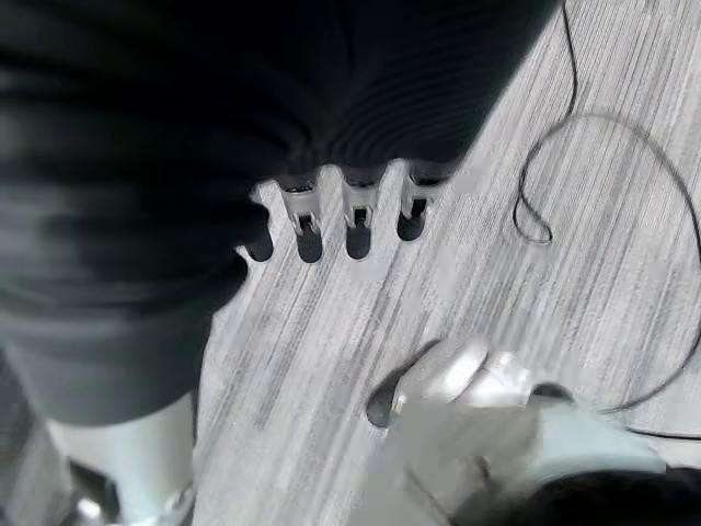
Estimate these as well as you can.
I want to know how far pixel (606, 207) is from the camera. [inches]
23.3
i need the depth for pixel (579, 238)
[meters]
0.585
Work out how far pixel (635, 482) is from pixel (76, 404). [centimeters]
27.2
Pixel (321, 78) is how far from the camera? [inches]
2.5
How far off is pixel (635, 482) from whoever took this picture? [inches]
7.7
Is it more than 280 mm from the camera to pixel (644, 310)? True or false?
True.
